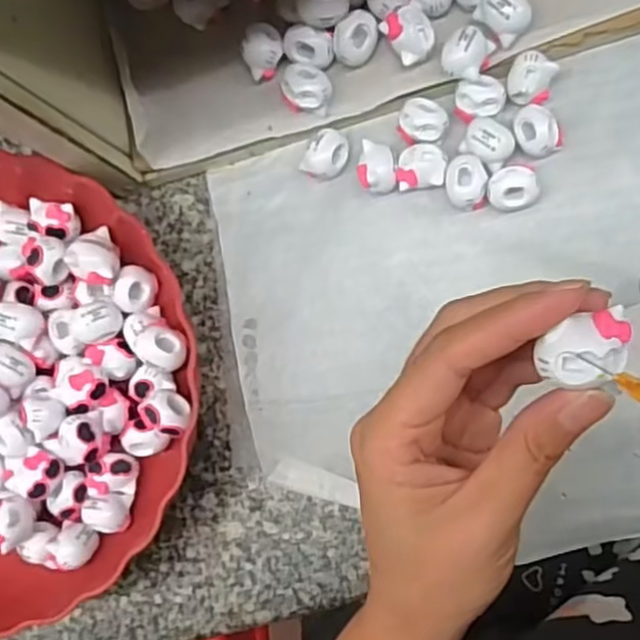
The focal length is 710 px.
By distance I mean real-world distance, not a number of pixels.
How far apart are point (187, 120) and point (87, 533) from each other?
0.744ft

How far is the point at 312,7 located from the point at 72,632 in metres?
0.358

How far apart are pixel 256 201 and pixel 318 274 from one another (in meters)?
0.057

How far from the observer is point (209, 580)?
38.7 cm

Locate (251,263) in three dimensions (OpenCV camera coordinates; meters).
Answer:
(-0.035, -0.030, 0.395)

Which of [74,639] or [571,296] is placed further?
[74,639]

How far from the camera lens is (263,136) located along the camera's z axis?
15.32 inches

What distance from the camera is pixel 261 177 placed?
1.326 ft

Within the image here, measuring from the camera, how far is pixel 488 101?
35.5 centimetres

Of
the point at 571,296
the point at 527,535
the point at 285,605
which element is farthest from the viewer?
the point at 285,605

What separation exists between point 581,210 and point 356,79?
0.134 meters

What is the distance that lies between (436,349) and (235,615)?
0.839 ft

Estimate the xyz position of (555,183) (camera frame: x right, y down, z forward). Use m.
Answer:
(0.122, -0.070, 0.357)

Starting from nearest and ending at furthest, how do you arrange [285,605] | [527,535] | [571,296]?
[571,296], [527,535], [285,605]

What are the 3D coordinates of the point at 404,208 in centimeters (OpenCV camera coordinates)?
(4.6, -5.8, 37.8)

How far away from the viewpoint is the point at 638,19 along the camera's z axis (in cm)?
34.2

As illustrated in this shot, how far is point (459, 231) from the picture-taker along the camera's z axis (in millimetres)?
367

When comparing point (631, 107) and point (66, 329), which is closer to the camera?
point (631, 107)

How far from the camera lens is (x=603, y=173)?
1.149ft

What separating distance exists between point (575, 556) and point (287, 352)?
19.1cm

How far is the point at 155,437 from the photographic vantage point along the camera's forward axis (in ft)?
1.258

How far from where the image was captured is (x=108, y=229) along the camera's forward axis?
0.407 metres
